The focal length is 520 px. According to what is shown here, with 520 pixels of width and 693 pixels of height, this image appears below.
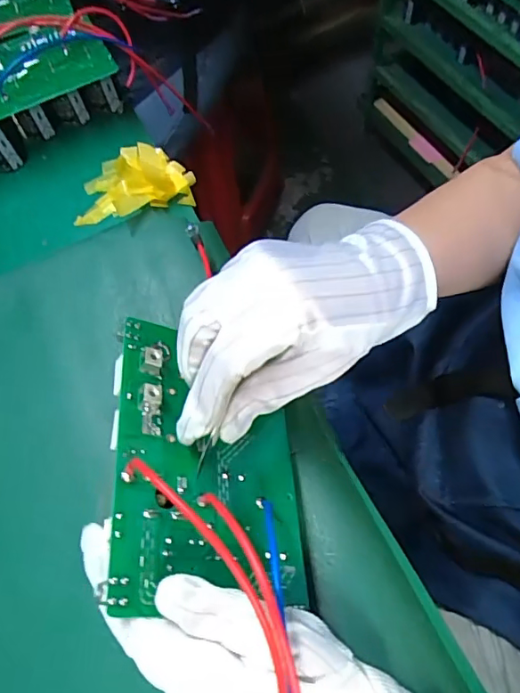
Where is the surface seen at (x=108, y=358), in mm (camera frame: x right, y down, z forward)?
(-118, 9, 401)

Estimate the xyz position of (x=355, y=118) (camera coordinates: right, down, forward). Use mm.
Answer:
(272, -648, 1463)

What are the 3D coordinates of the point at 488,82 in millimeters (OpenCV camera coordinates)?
(447, -516, 1009)

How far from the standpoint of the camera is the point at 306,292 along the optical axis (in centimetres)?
23.9

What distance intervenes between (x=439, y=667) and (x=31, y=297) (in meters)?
0.39

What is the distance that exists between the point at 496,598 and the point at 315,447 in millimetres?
193

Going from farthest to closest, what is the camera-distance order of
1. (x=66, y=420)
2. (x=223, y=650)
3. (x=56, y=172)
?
(x=56, y=172) → (x=66, y=420) → (x=223, y=650)

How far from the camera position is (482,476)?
403 mm

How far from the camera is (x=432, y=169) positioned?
47.56 inches

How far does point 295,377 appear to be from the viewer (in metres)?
0.26

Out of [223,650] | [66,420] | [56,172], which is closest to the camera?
[223,650]

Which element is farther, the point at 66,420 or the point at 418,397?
the point at 418,397

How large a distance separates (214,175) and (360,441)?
631 mm

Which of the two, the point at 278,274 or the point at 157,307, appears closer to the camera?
the point at 278,274

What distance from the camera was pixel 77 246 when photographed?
0.45m

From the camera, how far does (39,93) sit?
46.5 centimetres

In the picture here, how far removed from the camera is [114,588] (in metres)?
0.22

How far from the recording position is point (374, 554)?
324mm

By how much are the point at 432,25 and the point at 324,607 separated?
117.3 cm

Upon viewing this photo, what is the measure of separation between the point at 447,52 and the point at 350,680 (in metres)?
1.19

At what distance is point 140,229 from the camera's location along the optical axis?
0.45m

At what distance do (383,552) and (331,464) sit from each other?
0.06m

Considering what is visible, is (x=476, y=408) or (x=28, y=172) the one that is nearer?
(x=476, y=408)
